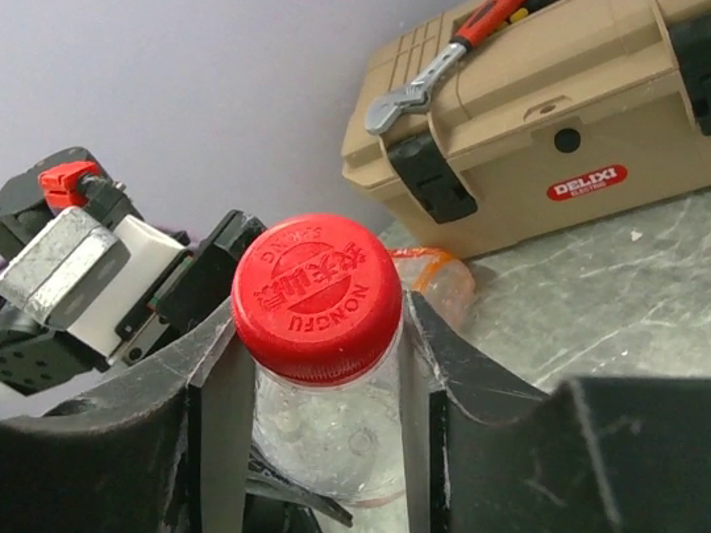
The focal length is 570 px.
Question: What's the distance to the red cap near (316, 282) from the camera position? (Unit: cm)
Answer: Depth: 10.8 cm.

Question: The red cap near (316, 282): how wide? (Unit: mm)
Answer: Around 32 mm across.

